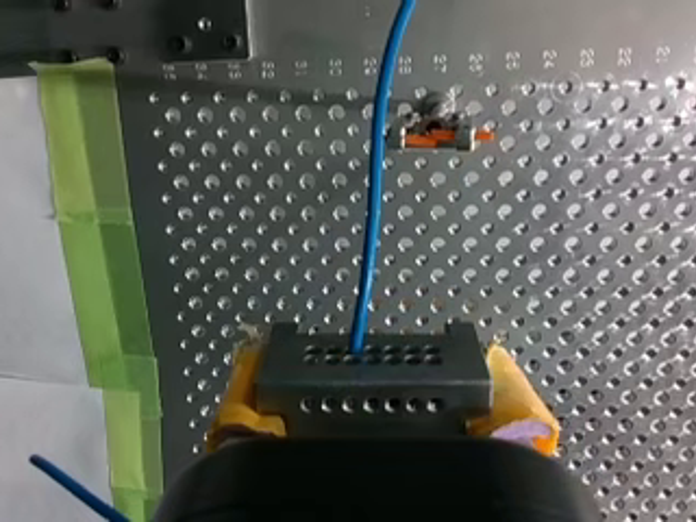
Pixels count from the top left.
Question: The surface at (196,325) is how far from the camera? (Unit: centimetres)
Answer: 43.9

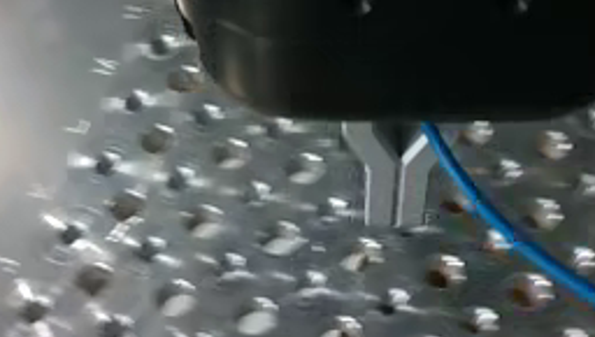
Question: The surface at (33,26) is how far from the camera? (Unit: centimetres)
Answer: 21.2

